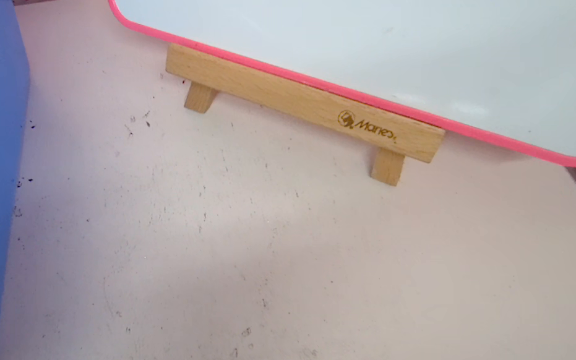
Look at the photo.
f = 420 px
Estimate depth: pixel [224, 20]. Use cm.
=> 30.6
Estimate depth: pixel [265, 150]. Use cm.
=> 34.3
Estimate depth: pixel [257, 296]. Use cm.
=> 27.3
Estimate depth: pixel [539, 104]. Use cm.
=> 28.9
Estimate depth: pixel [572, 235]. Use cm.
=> 34.1
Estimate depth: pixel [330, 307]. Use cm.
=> 27.8
